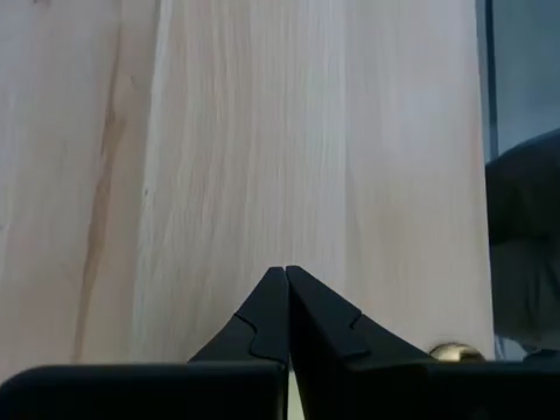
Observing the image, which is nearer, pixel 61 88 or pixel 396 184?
pixel 396 184

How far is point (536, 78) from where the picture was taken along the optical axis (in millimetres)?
2503

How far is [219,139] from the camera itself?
0.142 m

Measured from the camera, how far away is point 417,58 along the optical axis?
213 millimetres

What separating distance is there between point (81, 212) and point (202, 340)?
160mm

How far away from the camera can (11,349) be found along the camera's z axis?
0.686 ft

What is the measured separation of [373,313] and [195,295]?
85 mm

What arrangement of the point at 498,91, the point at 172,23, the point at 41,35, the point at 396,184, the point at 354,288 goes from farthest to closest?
the point at 498,91 → the point at 41,35 → the point at 396,184 → the point at 354,288 → the point at 172,23

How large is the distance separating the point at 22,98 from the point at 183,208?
0.595 feet

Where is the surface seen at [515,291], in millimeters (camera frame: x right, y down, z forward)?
(399, 139, 678)

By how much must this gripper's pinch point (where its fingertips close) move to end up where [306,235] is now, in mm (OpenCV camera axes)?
(11, -10, 48)

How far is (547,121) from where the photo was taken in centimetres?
251.0

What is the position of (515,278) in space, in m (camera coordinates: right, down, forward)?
(0.403, 0.118, 0.684)

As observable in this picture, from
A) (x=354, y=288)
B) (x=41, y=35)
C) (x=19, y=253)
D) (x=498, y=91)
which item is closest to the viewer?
(x=354, y=288)

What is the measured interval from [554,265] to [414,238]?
22.57 inches

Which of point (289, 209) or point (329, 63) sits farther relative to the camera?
point (329, 63)

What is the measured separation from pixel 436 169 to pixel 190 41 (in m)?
0.143

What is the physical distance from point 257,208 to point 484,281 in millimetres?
147

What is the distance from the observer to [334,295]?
0.281 ft

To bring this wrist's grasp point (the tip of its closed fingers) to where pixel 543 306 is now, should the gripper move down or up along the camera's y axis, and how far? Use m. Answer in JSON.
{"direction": "down", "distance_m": 0.133}

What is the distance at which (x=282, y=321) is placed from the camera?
0.240 ft

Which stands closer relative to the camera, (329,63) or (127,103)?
(329,63)

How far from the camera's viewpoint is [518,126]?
7.600 feet

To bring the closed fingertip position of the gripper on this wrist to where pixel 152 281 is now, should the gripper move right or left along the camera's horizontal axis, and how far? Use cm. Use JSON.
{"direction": "left", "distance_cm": 4.2}

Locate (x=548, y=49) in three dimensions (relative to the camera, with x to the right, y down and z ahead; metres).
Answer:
(1.753, -1.052, 2.637)

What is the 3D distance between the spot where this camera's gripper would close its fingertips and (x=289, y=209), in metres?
0.050

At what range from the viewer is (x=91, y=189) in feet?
0.806
